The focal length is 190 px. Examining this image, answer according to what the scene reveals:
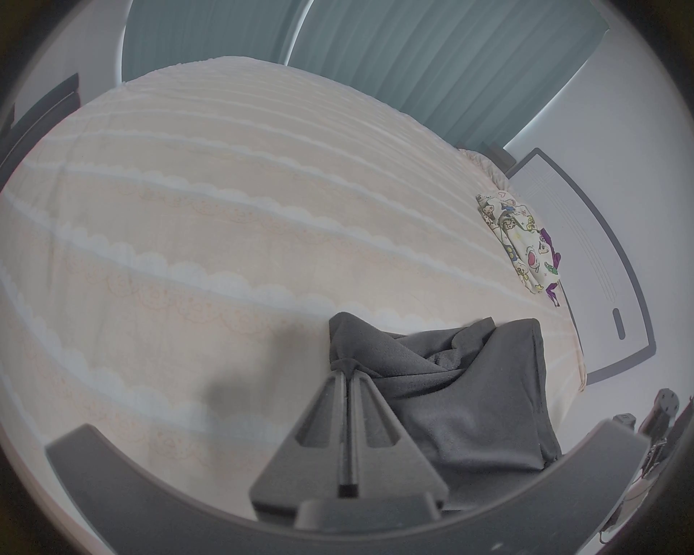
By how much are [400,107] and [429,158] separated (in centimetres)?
104.4

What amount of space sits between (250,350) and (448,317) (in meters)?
0.18

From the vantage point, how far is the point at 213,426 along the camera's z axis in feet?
0.22

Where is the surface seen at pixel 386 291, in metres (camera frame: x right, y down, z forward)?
(0.034, 0.012, 0.155)

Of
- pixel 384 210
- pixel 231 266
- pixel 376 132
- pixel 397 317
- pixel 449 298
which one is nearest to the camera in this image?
pixel 231 266

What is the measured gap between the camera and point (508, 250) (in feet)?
1.21

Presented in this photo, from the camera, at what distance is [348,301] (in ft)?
0.45

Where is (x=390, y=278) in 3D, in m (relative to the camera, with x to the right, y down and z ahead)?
(0.040, 0.001, 0.163)

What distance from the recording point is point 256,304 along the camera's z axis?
0.353ft

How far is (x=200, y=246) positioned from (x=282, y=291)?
65 millimetres

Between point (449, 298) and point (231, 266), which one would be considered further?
point (449, 298)

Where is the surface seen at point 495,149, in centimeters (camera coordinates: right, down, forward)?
(127.1, -108.5, 111.7)

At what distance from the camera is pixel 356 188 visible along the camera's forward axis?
210mm

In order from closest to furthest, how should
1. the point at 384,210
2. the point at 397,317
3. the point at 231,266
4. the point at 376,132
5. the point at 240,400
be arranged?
the point at 240,400 → the point at 231,266 → the point at 397,317 → the point at 384,210 → the point at 376,132

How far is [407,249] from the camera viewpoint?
0.19 meters

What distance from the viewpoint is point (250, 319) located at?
0.10 meters

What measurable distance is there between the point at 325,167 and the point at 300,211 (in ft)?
0.30

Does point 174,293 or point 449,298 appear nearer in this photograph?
point 174,293

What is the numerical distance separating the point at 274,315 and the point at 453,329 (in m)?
0.16

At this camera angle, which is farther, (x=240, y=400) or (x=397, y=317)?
(x=397, y=317)

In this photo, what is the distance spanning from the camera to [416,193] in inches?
10.86

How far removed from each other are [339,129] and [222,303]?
0.35 metres

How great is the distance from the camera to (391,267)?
170mm
